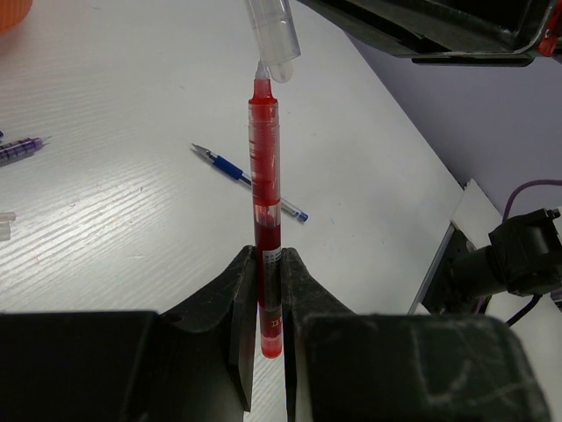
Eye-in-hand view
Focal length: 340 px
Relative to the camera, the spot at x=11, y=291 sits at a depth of two hundred one millimetres.
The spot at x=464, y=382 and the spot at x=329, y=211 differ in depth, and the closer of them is the spot at x=464, y=382.
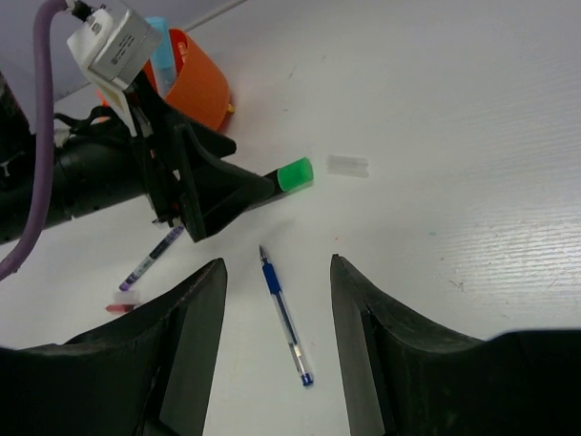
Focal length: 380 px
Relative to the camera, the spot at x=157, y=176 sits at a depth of two hundred sixty-nine millimetres.
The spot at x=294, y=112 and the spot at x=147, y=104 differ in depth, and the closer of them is the spot at x=147, y=104.
